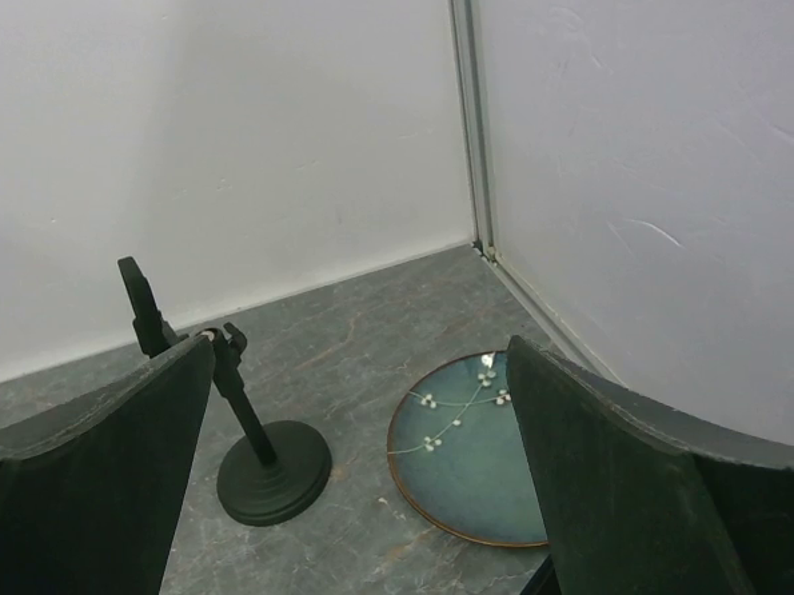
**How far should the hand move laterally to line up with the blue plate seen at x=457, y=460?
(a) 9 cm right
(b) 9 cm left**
a

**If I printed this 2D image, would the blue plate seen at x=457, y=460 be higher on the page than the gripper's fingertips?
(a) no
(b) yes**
a

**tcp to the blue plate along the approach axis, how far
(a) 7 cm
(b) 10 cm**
b

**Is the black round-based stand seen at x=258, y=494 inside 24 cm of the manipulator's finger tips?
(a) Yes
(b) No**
b

